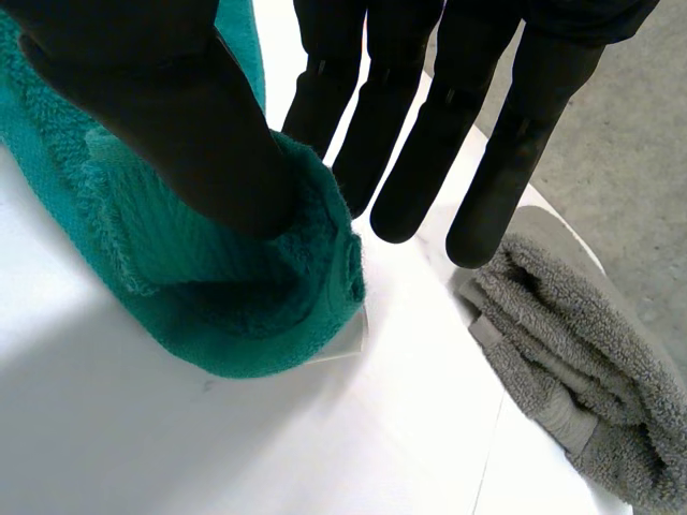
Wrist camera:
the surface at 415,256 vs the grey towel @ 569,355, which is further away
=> the surface at 415,256
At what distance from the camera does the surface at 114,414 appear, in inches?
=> 6 inches
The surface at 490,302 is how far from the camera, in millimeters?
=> 284 millimeters
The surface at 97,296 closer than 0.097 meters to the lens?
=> no
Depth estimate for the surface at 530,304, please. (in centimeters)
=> 27 centimeters
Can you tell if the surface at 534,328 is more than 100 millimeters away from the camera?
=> yes
